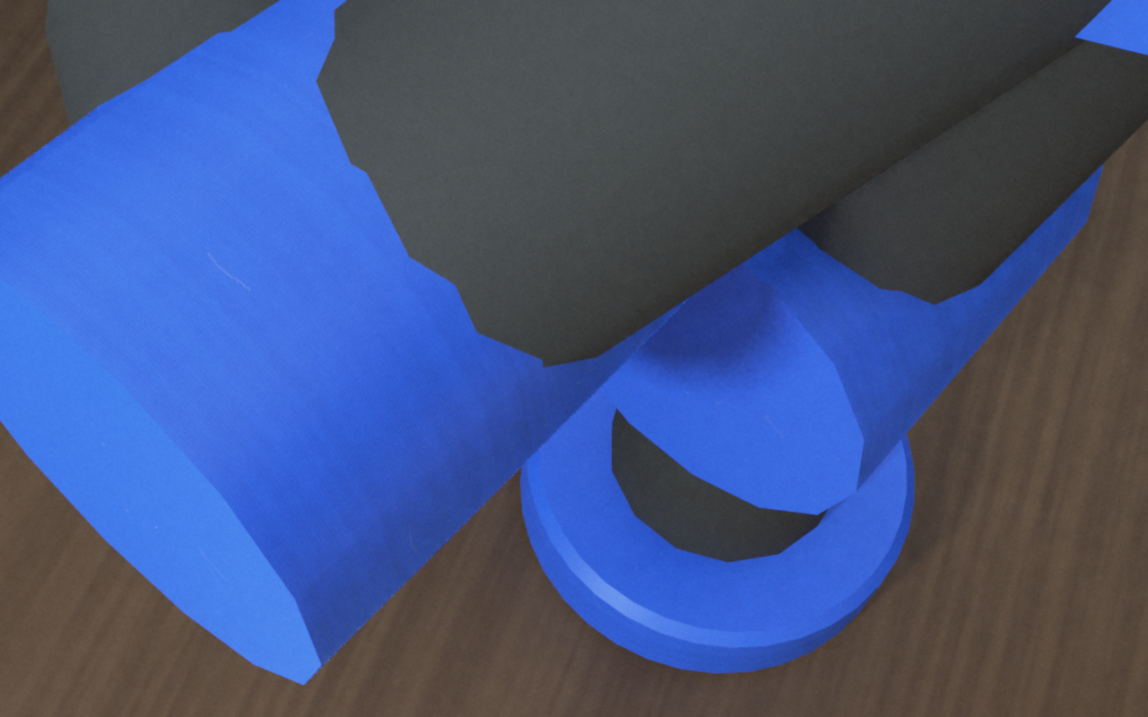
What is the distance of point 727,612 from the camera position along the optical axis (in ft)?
1.754

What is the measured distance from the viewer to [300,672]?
29.4 centimetres

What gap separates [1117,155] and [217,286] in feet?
1.742

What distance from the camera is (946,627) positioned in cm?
57.8

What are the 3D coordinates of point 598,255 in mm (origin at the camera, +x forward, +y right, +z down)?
(267, 4, -17)

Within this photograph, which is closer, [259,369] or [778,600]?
[259,369]

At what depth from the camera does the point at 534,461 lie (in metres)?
0.556

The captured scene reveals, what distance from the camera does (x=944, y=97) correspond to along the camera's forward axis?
25.8cm

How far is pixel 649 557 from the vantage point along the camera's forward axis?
0.541m

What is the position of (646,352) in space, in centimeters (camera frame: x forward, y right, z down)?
(43.0, 1.9, -0.2)

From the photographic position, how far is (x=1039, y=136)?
321 millimetres

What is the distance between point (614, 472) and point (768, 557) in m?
0.059

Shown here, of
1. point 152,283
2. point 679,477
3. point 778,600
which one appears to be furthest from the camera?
point 778,600

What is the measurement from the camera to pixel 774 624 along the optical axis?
21.03 inches

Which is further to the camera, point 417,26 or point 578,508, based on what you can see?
point 578,508

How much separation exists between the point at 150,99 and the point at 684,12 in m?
0.096

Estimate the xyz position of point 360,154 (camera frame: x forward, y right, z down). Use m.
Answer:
(0.266, -0.035, -0.034)

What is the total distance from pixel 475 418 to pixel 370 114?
5.5 cm

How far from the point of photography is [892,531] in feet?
1.822

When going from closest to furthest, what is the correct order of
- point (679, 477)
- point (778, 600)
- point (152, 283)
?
point (152, 283) → point (679, 477) → point (778, 600)

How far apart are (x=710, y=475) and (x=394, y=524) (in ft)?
0.627

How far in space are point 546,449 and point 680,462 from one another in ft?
0.346
